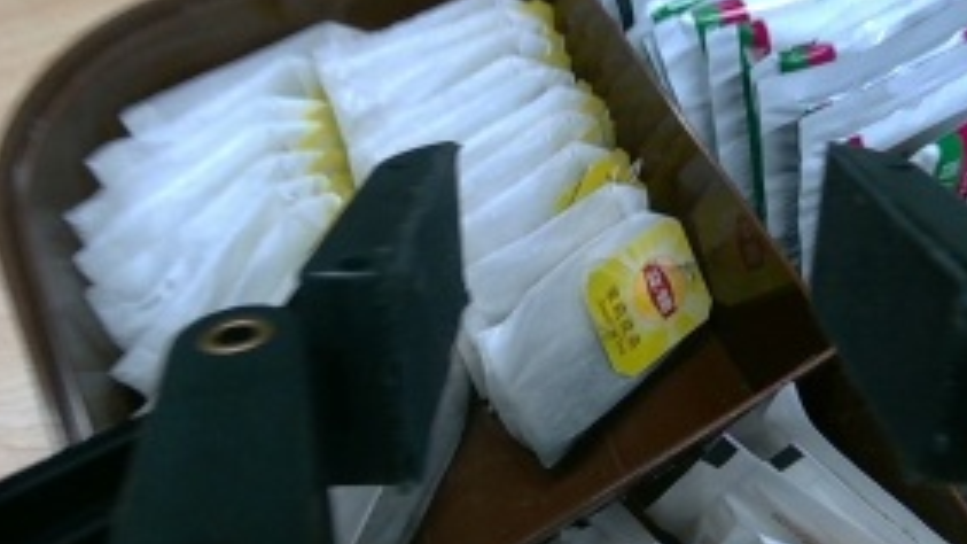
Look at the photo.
The packet at x=600, y=318 has a depth from the camera of 6.5 inches.
From the image, the width of the packet at x=600, y=318 is estimated at 1.3 inches.
The span of the packet at x=600, y=318 along its longest direction is 2.2 inches.
